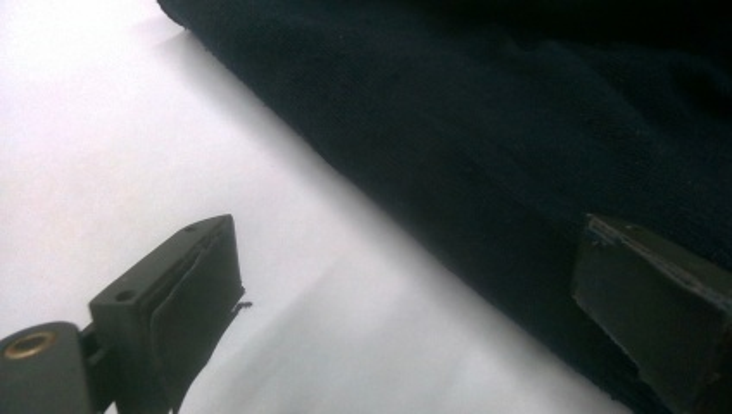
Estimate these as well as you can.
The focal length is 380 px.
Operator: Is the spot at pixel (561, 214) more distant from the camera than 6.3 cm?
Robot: Yes.
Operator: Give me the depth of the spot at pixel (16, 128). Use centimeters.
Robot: 17.4
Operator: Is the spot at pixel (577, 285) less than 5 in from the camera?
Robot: Yes.
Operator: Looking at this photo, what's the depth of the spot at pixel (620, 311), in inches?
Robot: 3.1
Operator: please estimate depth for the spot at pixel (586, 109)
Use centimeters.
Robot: 14.4
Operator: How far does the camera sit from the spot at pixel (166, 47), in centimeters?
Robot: 21.5
